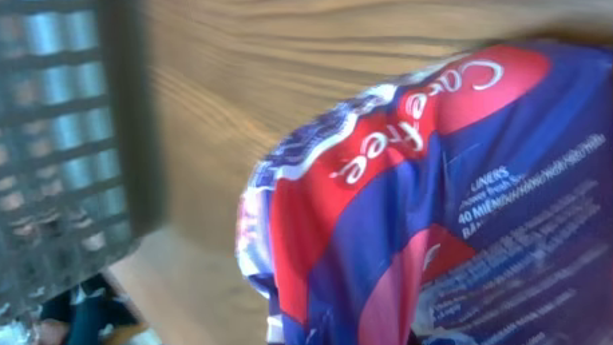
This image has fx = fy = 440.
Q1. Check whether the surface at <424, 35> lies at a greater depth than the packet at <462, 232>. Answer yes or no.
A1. Yes

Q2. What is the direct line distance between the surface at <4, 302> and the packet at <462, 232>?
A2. 40.3 centimeters

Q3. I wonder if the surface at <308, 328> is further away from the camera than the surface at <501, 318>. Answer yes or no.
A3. No

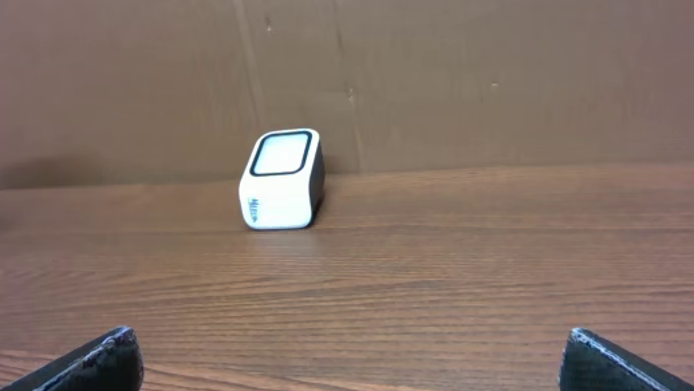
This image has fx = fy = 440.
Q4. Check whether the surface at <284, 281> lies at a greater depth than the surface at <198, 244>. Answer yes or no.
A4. No

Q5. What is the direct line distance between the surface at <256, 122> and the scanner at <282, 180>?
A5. 19.0 centimeters

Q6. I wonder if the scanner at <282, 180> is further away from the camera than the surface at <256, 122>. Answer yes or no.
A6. No

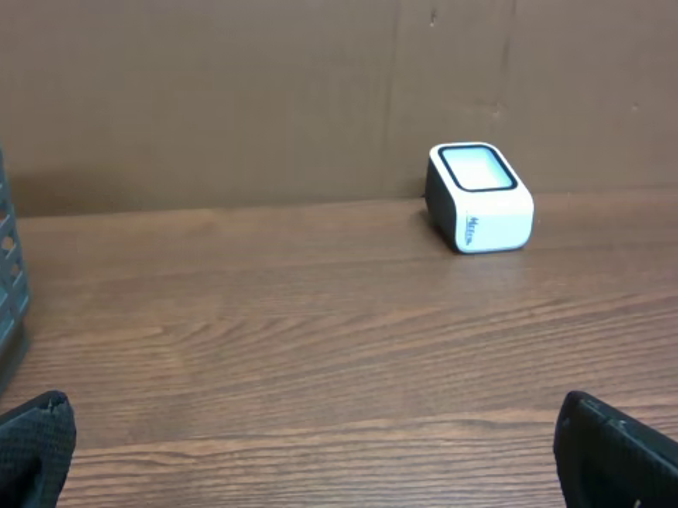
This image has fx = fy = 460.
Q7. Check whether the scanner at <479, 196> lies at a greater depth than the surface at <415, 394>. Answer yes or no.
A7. Yes

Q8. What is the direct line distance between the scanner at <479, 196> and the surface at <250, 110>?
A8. 29.8 centimeters

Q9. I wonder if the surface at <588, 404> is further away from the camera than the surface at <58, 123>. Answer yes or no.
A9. No

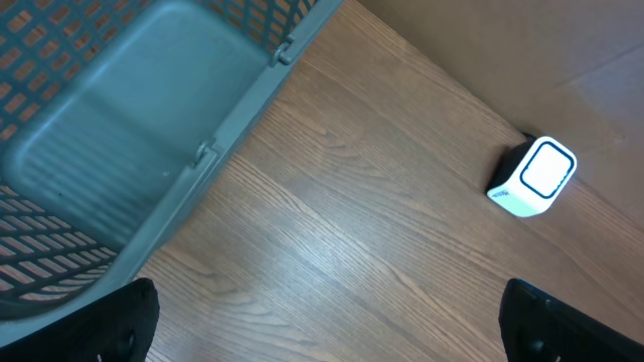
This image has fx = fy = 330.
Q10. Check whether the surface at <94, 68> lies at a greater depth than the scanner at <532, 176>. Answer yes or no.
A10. No

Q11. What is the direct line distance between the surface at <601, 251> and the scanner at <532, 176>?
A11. 26.4 centimeters

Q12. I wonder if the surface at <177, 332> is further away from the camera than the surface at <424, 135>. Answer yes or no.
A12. No

